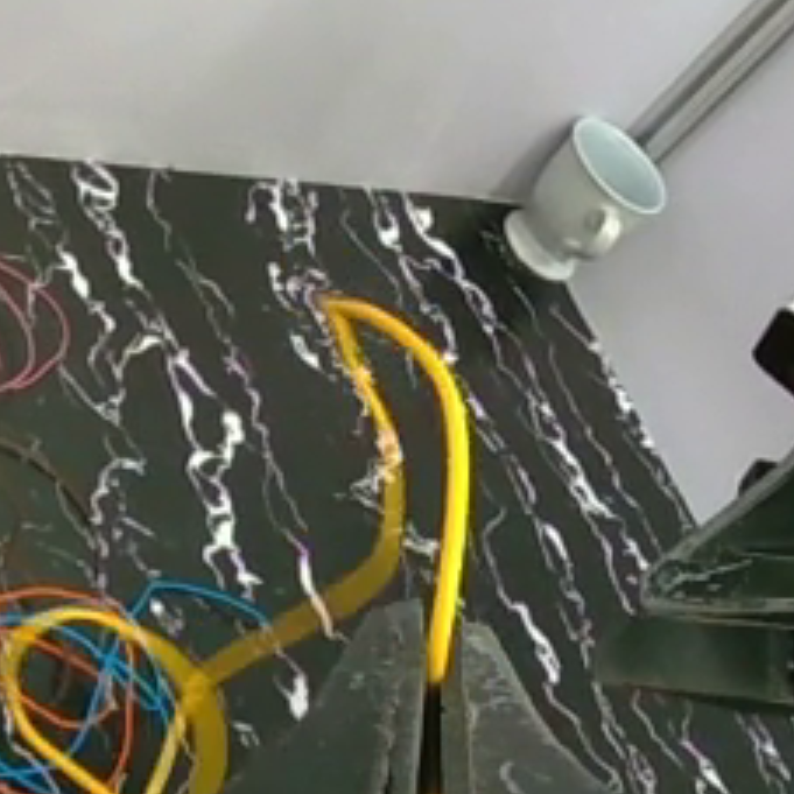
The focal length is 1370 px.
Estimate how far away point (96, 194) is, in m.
0.778
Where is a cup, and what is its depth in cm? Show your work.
Position in the image: (599, 187)
Endpoints: (522, 263), (638, 146)
Size in the image = √((638 − 522)² + (263 − 146)²) = 165 px
Actual size ≈ 11.9 cm
Depth = focal length × actual size / size in the image = 1370 × 11.9 / 165 = 98.8 cm
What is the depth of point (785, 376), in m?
0.529
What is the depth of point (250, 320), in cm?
79.9
